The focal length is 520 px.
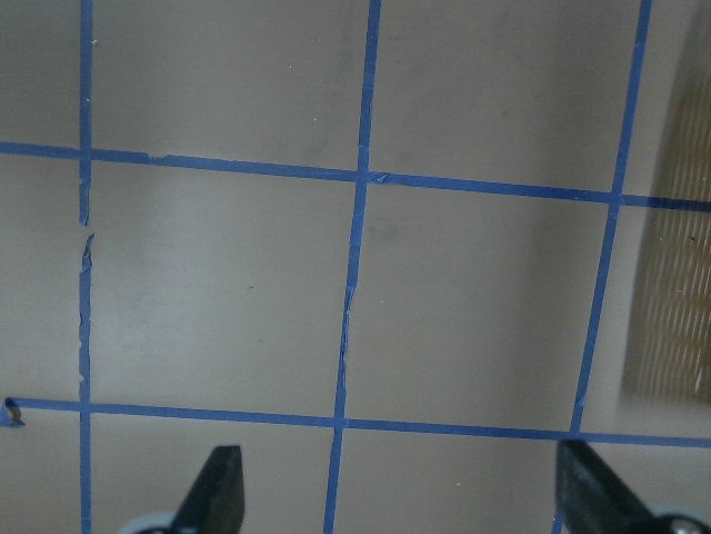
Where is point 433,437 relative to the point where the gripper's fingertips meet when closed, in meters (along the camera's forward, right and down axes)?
(0.359, 0.065, 0.114)

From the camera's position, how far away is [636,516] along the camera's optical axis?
0.355ft

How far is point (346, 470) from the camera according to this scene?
20.58 inches

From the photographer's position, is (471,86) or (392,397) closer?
(471,86)

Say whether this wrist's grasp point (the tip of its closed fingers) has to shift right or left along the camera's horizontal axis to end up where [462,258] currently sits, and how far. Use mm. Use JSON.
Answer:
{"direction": "right", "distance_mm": 87}

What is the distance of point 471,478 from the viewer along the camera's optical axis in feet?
1.738

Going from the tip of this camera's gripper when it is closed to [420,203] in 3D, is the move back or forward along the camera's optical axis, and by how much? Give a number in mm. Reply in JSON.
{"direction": "forward", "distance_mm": 316}

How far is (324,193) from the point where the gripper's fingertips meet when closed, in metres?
0.338

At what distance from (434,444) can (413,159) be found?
282mm

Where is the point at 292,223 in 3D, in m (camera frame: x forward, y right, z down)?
(0.475, -0.060, -0.040)

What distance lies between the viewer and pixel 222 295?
485 mm

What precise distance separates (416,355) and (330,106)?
0.246m

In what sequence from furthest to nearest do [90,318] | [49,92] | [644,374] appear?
1. [644,374]
2. [90,318]
3. [49,92]

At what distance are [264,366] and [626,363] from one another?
0.356 metres

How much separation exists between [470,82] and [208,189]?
25.3cm

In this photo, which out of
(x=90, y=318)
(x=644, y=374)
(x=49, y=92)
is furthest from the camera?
(x=644, y=374)

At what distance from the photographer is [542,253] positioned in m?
0.489

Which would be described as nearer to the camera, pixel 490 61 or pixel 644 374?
pixel 490 61

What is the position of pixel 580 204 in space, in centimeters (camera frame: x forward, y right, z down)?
(48.2, 20.8, -5.9)

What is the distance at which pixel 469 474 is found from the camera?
529 mm

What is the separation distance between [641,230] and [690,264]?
0.201 feet

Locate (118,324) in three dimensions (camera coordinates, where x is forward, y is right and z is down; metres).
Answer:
(0.486, -0.225, 0.054)

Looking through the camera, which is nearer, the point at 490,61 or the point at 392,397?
the point at 490,61

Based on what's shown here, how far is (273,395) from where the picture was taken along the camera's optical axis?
0.505m

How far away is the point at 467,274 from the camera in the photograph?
0.490 m

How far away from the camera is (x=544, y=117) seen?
1.530 feet

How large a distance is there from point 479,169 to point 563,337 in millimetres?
185
